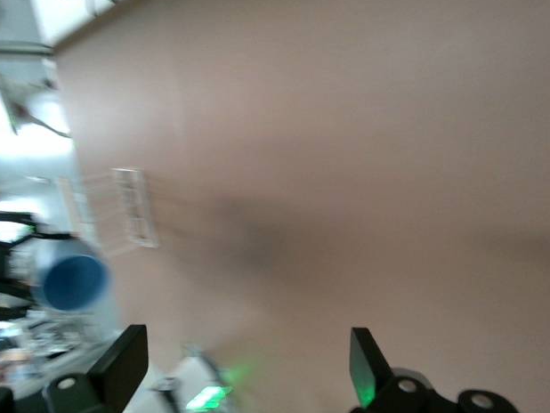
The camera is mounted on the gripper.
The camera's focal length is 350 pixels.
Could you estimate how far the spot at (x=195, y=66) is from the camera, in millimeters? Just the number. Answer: 652
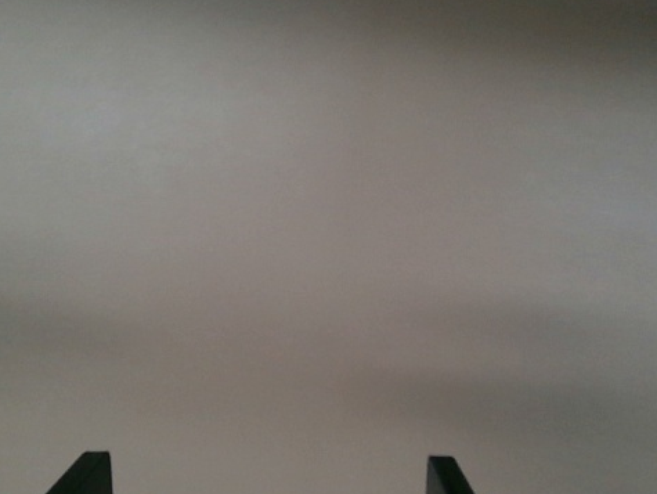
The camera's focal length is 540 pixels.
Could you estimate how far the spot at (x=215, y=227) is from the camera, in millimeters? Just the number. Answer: 519
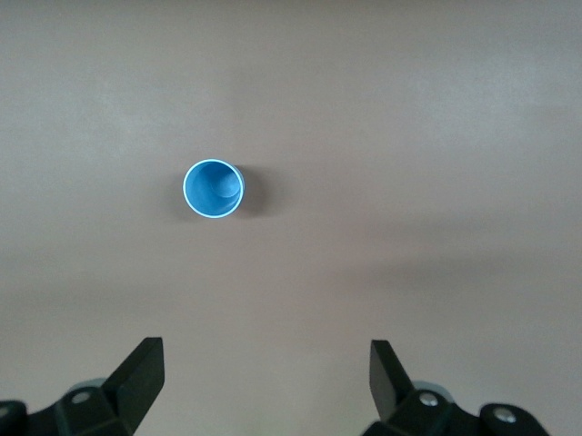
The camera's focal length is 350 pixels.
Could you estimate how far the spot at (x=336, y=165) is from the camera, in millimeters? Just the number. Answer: 567
